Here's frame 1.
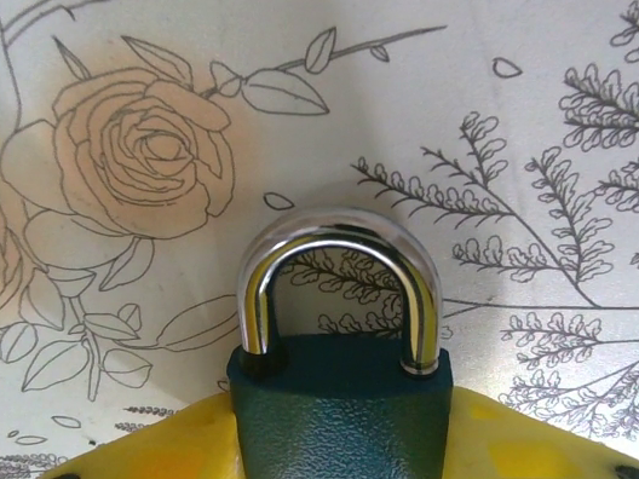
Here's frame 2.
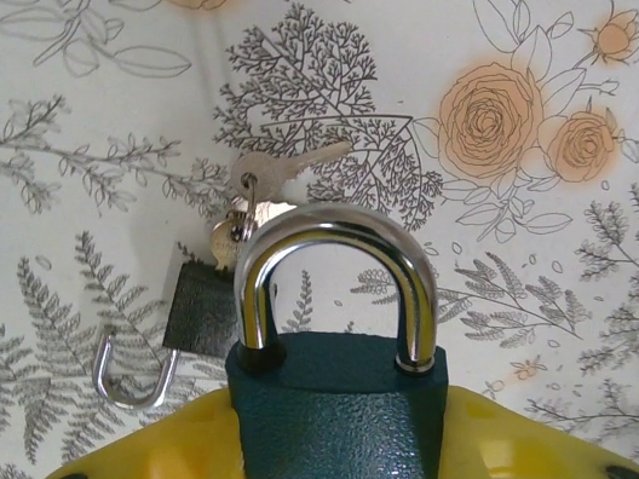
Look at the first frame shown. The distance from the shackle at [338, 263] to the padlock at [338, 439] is 3.0 cm.
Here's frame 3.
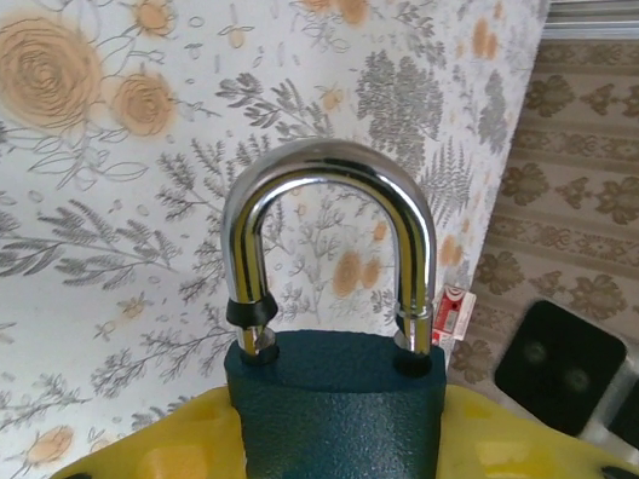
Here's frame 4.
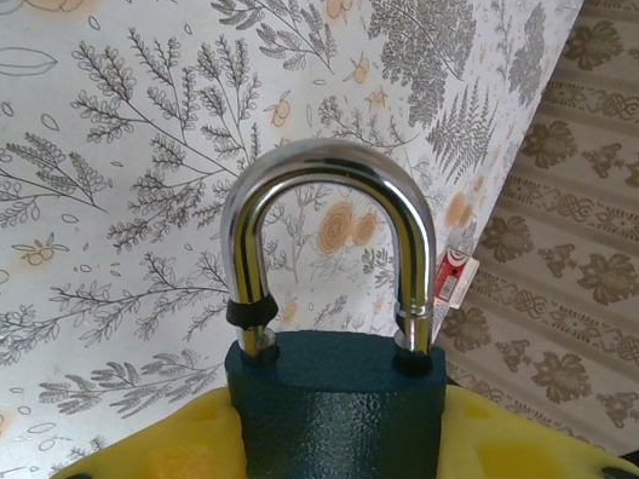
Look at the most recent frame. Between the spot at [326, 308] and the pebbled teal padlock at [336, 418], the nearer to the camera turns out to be the pebbled teal padlock at [336, 418].
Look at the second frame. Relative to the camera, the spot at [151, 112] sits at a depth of 14.2 cm.
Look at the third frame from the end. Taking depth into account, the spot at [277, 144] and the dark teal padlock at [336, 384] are 9.3 cm apart.
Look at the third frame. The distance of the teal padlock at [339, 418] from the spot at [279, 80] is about 24.0 cm.
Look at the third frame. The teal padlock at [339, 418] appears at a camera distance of 7.4 cm.
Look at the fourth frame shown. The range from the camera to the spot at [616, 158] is 59.0 cm.
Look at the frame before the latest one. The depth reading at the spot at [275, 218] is 30.5 cm.
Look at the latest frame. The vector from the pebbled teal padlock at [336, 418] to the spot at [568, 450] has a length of 3.5 cm.
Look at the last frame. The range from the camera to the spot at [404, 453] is 7.8 cm.
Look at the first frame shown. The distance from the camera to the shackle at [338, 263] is 7.8 cm.
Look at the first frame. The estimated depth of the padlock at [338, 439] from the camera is 7.8 cm.
